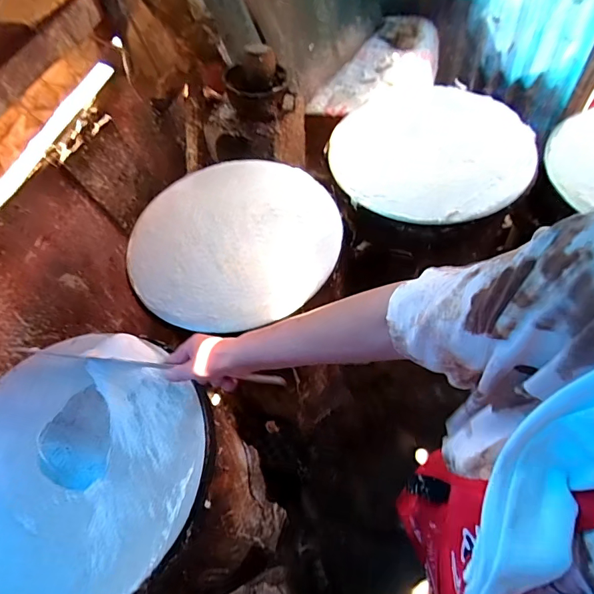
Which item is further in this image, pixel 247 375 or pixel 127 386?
pixel 127 386

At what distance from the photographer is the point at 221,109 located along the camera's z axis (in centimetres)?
101.8

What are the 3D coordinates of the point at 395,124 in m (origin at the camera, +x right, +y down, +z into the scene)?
(0.215, -0.377, 0.907)

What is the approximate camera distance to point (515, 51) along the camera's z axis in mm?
1441

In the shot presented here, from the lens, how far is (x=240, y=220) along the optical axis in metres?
0.758

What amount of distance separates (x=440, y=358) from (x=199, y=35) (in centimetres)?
95.5

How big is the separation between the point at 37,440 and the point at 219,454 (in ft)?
0.831

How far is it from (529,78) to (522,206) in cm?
95.8

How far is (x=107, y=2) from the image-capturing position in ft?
2.611

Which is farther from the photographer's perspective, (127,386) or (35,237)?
(35,237)

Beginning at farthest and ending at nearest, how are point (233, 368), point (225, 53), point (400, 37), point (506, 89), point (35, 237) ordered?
point (506, 89) > point (400, 37) > point (225, 53) > point (35, 237) > point (233, 368)

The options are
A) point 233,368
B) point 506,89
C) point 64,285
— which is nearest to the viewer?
point 233,368

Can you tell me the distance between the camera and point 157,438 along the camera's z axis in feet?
1.871

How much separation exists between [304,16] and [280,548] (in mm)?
1474

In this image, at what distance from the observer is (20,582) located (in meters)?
0.495

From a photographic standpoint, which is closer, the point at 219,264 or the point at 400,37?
the point at 219,264

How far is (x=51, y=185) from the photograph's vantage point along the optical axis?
33.32 inches

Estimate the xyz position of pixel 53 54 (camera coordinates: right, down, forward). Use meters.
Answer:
(-0.435, -0.433, 0.740)

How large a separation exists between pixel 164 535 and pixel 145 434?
131 mm

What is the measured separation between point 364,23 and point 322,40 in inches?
8.67

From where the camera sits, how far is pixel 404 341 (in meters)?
0.400

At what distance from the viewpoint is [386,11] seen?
1317 mm

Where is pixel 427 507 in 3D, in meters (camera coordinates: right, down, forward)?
(0.181, 0.293, 0.577)
